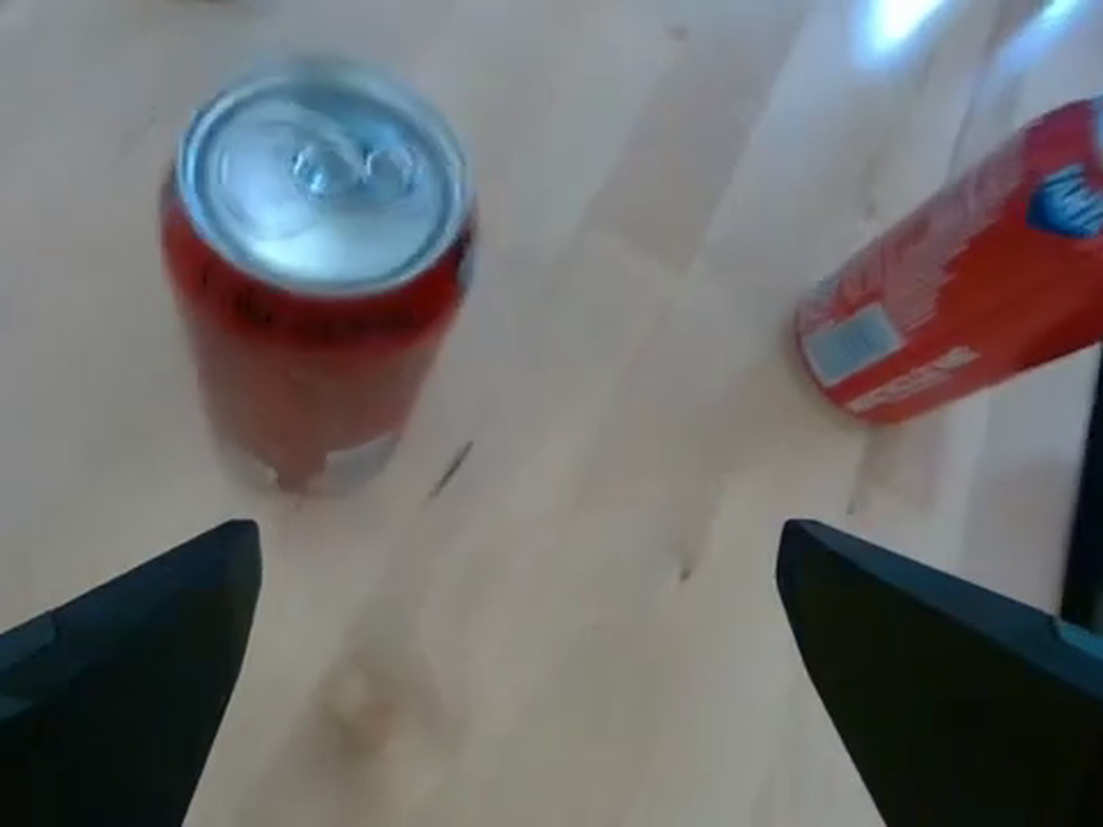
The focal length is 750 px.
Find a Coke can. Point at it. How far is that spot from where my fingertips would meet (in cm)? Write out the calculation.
Where the fingertips would meet: at (512, 551), depth ~ 11.0 cm
Coke can: at (315, 198), depth ~ 13.5 cm
Forward = object depth - fingertip depth = 13.5 - 11.0 = 2.5 cm
Right of the fingertips ~ -3.3 cm
Down from the fingertips ~ -5.9 cm
Total distance = sqrt(forward**2 + right**2 + down**2) = sqrt(2.5**2 + (-3.3)**2 + (-5.9)**2) = 7.2 cm
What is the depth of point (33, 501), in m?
0.222
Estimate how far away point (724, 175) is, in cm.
32.1
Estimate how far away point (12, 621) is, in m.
0.210
